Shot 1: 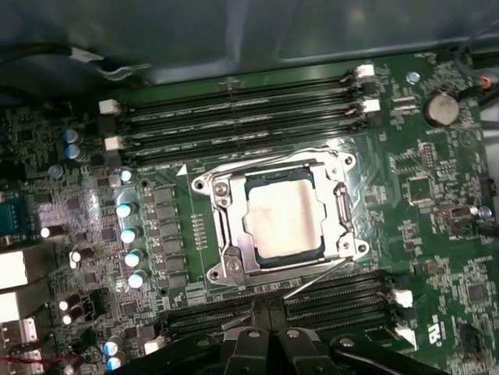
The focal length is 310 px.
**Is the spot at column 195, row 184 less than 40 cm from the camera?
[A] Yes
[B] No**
A

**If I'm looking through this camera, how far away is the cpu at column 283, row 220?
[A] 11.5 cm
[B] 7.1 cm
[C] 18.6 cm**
C

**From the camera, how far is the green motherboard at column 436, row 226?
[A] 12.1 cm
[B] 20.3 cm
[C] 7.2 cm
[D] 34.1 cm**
B

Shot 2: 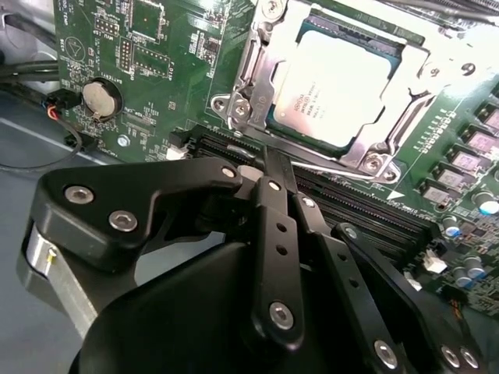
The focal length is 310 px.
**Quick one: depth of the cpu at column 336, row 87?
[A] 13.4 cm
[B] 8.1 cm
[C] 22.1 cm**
A

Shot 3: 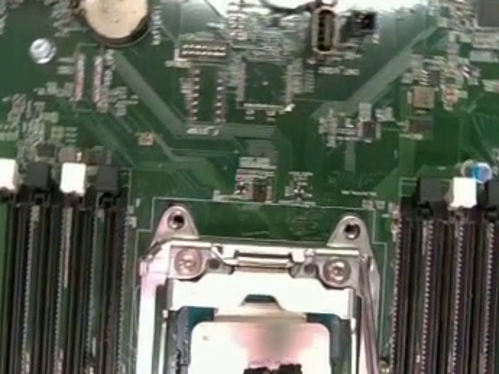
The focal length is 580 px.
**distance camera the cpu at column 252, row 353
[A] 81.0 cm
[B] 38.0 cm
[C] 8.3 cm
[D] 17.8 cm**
D

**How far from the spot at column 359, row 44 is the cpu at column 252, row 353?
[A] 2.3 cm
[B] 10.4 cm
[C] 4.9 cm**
B

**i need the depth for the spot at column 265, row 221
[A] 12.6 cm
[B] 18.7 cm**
B

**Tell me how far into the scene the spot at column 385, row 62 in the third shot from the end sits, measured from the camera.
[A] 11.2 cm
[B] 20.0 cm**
B

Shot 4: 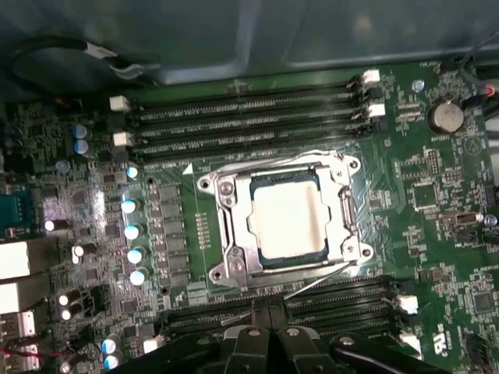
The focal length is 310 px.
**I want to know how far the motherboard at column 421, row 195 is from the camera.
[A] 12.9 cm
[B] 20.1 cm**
B

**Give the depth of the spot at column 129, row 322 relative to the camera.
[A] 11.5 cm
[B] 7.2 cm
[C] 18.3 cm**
C

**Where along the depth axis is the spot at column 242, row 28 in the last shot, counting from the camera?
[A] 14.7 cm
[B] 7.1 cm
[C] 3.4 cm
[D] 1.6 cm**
A

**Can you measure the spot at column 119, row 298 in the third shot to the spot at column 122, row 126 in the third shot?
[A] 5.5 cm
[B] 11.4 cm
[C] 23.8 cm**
A

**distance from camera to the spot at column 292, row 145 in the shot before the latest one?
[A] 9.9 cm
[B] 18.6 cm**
B

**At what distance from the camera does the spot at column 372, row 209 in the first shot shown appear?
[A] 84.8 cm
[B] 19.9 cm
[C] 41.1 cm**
B

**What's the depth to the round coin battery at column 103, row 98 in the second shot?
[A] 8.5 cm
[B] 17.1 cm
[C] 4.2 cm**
B

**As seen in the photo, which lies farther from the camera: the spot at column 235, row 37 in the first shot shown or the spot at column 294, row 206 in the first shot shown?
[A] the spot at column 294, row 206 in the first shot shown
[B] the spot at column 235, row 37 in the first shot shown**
A

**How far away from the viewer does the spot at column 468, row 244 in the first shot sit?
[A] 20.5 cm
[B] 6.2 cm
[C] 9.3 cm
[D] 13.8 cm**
A

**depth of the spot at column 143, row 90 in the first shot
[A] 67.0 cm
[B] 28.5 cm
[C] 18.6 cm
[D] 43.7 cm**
C

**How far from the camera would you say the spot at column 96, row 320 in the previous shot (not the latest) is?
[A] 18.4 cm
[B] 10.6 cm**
A

